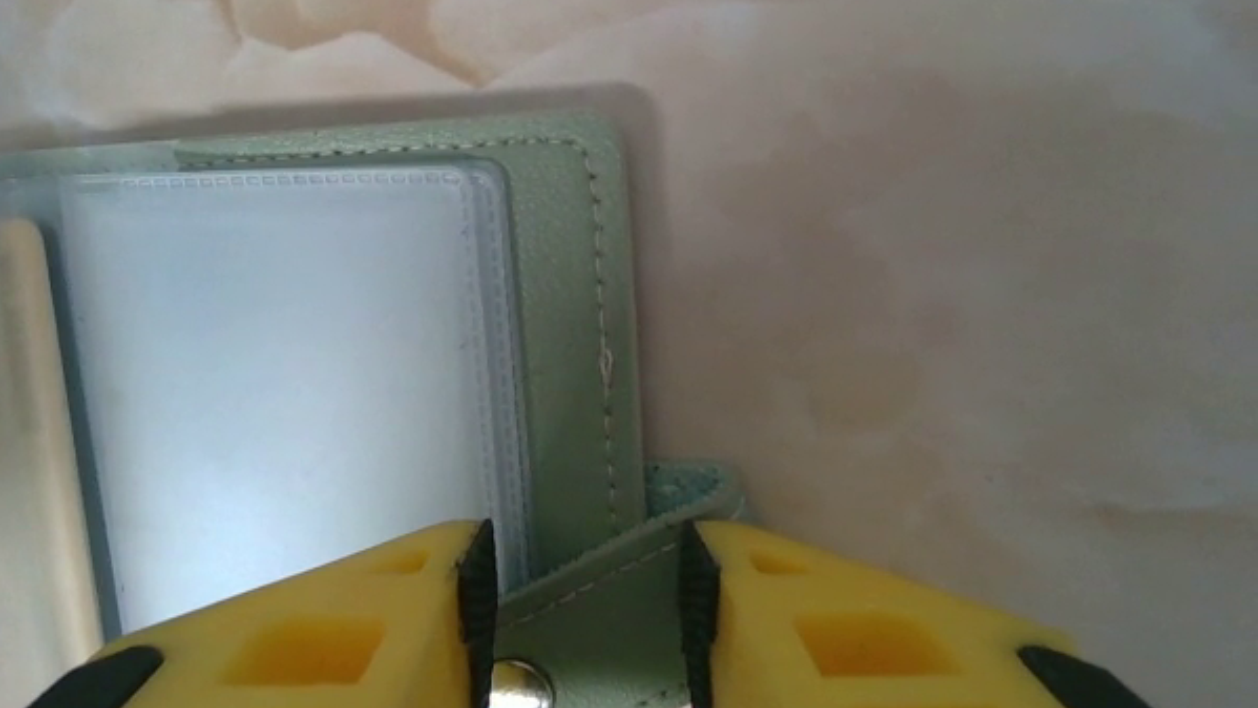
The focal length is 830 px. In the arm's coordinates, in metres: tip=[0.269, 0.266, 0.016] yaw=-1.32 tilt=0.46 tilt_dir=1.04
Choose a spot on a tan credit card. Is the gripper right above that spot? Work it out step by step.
Tan credit card: at (5, 595)
Spot straight below the gripper: (599, 549)
Offset right in the picture ≈ -0.091 m
Offset up in the picture ≈ -0.019 m
Picture right, in the arm's axes = (cos(yaw), sin(yaw)) = (cos(-1.32), sin(-1.32)) = (0.248, -0.969)
Picture up, in the arm's axes = (-sin(yaw), cos(yaw)) = (0.969, 0.248)
Move = offset right * picture right + offset up * picture up = -0.091 * (0.248, -0.969) + (-0.019) * (0.969, 0.248) = (-0.041, 0.083) m
Goal = tip + move = (0.269, 0.266) + (-0.041, 0.083) = (0.228, 0.349) m
Distance to move = sqrt((-0.041)^2 + 0.083^2) = 0.093 m
Lined up (within 0.02 m)? 0.093 >= 0.02, so no
